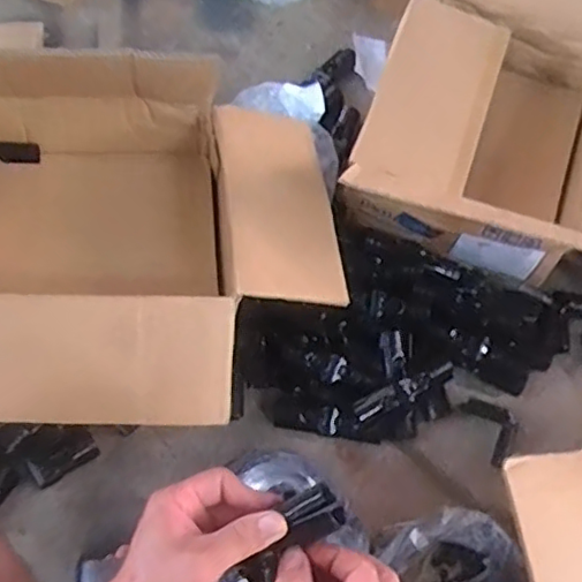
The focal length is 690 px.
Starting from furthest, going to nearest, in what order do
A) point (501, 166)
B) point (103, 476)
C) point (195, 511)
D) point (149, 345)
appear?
1. point (501, 166)
2. point (103, 476)
3. point (149, 345)
4. point (195, 511)

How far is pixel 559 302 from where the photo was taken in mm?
907

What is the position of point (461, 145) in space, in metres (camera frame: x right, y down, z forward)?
(0.204, -0.175, 0.877)

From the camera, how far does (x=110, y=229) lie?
85.7cm

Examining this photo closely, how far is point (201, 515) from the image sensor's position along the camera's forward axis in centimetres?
49.4

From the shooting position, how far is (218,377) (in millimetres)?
717

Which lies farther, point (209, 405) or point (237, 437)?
point (237, 437)

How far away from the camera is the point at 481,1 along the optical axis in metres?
0.986

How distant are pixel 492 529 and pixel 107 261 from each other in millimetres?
543

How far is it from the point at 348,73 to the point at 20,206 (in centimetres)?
51.3

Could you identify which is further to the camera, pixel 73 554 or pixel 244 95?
pixel 244 95

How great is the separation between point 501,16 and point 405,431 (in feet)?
1.896

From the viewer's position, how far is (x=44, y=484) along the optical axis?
781 millimetres

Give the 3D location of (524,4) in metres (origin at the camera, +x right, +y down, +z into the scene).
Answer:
(0.302, -0.374, 0.964)

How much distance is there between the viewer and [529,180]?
39.90 inches

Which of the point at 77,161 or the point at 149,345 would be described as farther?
the point at 77,161

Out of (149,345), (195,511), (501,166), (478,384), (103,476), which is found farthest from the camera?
(501,166)

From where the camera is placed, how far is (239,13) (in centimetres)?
112.7

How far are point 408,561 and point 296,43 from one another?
2.532 feet

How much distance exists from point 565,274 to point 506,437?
0.761 feet

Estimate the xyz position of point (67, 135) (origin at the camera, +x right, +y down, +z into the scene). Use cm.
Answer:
(-28.5, -19.7, 86.7)

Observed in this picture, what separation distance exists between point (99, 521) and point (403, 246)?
49.8 cm

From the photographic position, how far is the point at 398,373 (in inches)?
33.71
